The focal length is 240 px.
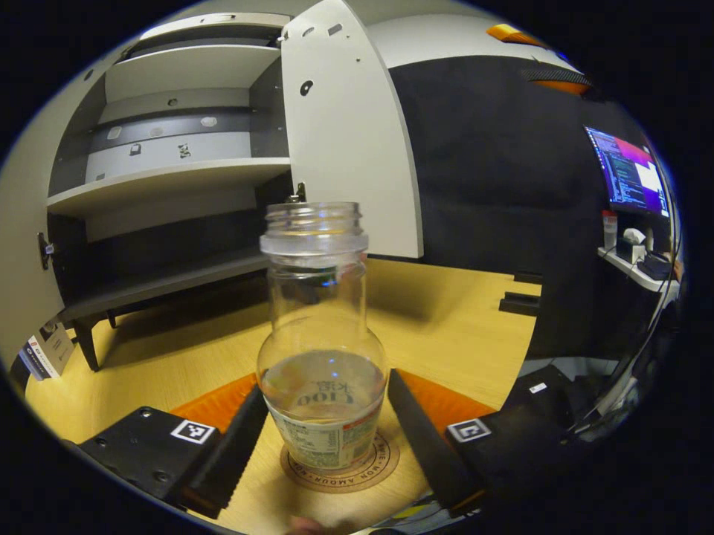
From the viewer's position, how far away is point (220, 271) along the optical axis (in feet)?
1.056

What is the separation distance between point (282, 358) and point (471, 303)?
1.255ft

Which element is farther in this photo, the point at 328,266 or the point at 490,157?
the point at 490,157

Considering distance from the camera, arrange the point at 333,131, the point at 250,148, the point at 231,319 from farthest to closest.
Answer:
the point at 250,148 → the point at 231,319 → the point at 333,131

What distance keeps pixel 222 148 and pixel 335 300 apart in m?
0.666

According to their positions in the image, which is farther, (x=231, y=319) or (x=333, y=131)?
(x=231, y=319)

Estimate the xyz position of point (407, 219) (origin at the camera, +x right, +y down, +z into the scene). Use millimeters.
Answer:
(57, -61, 258)

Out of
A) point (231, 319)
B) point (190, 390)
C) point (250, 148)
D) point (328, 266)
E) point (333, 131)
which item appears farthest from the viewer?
point (250, 148)

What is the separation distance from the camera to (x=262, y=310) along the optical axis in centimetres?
46.8

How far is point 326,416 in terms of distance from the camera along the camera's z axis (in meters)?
0.086

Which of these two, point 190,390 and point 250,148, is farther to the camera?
point 250,148

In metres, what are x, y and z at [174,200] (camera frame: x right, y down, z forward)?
(-0.430, -0.189, 0.424)

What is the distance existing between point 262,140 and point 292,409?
24.52 inches

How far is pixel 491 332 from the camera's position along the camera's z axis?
29.0 centimetres

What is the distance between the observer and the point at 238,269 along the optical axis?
0.341 m

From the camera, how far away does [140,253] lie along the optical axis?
382 mm

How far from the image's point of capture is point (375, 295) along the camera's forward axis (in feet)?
1.547

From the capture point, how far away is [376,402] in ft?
0.324

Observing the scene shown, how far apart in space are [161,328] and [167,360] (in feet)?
0.483

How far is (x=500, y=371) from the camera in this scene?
0.689 ft

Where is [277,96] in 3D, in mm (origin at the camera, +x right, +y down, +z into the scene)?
(-166, -447, 387)

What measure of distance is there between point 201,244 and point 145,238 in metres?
0.152

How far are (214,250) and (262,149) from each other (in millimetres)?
317
